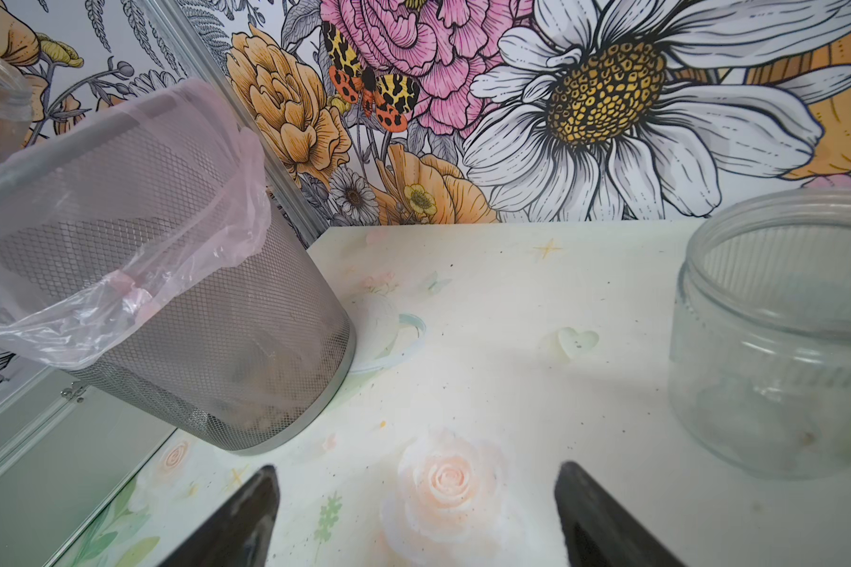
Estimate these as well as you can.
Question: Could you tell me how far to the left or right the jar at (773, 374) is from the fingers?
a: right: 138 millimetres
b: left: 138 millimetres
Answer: a

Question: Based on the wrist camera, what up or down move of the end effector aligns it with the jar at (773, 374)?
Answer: Up: 7 millimetres.

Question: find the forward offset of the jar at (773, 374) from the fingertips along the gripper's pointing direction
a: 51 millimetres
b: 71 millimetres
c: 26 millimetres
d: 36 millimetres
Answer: d

